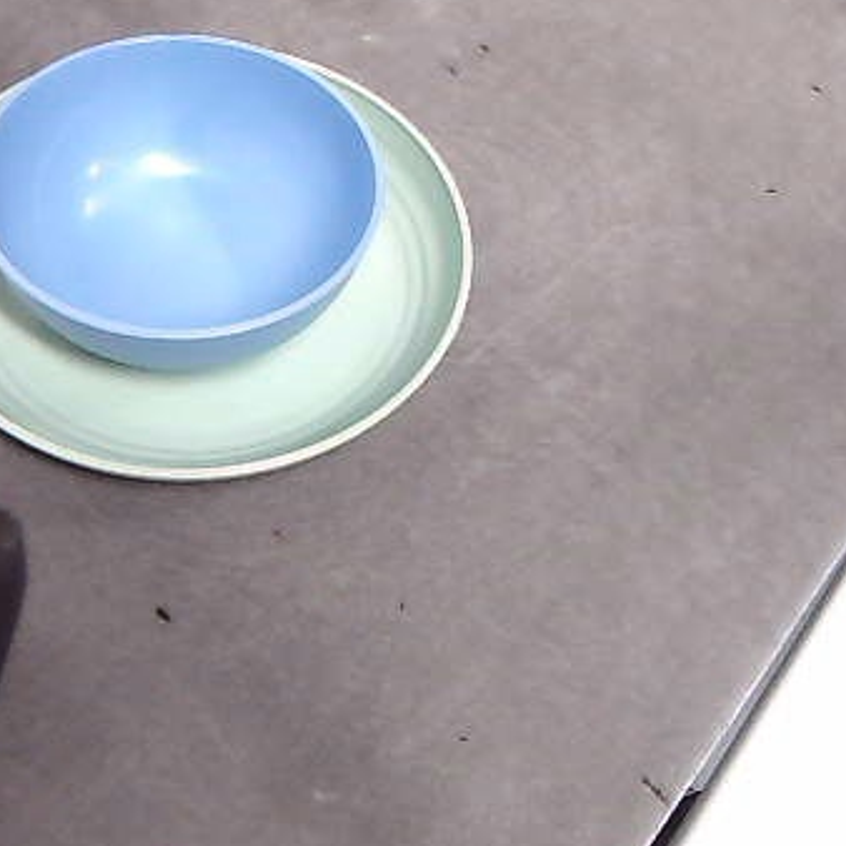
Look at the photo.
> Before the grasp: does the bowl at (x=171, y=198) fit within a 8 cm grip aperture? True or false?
false
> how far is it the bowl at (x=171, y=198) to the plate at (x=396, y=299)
9.7 cm
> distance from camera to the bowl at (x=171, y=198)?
44.1 cm
